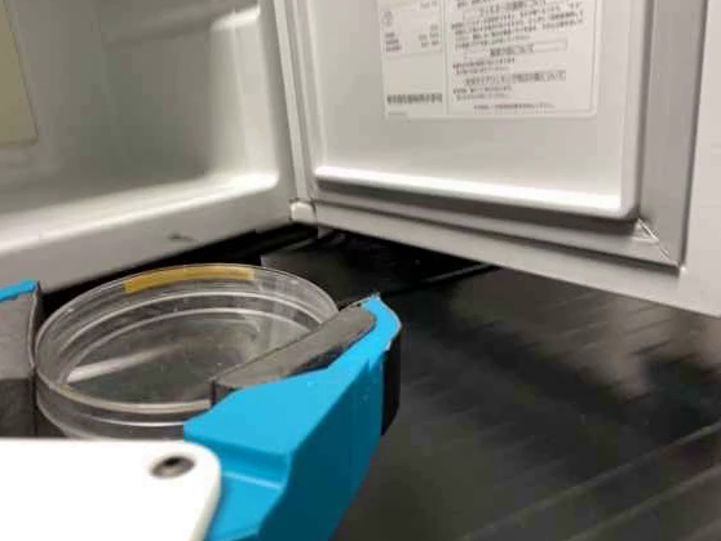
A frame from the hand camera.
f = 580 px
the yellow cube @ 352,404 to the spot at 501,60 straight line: Not visible.
the incubator door @ 499,105 depth value: 295 mm.
